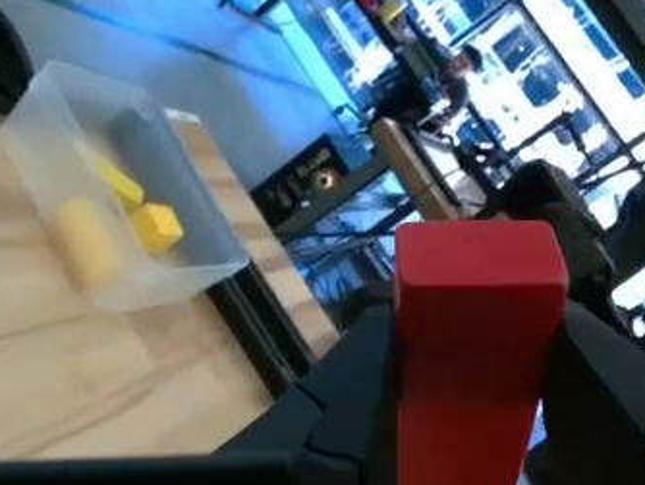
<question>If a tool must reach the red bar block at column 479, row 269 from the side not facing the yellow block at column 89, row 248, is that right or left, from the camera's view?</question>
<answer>right</answer>
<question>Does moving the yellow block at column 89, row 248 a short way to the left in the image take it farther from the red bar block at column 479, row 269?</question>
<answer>yes</answer>
